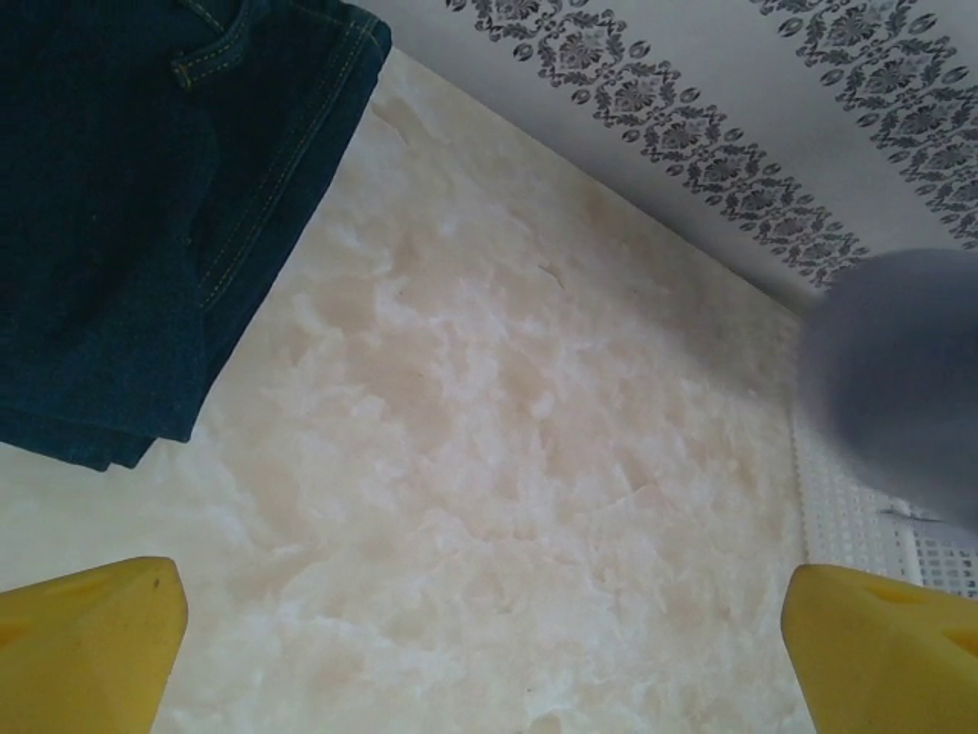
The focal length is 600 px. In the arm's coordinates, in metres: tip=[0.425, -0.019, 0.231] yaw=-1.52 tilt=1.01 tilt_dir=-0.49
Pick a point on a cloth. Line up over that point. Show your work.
Cloth: at (178, 130)
Going straight down, the gripper lands at: (158, 590)
Error right in the image ≈ -0.041 m, ignoring height (the point only appears right of the landing spot because of the viewpoint)
Error up in the image ≈ 0.155 m
Image right, in the arm's axes = (cos(yaw), sin(yaw)) = (cos(-1.52), sin(-1.52)) = (0.051, -0.999)
Image up, in the arm's axes = (-sin(yaw), cos(yaw)) = (0.999, 0.051)
Move = error right × image right + error up × image up = -0.041 × (0.051, -0.999) + 0.155 × (0.999, 0.051) = (0.153, 0.049) m
Target = tip + move = (0.425, -0.019) + (0.153, 0.049) = (0.578, 0.030) m
Length of the move = √(0.153² + 0.049²) = 0.161 m
Lined up before moving (within 0.02 m)? 0.161 ≥ 0.02, so no
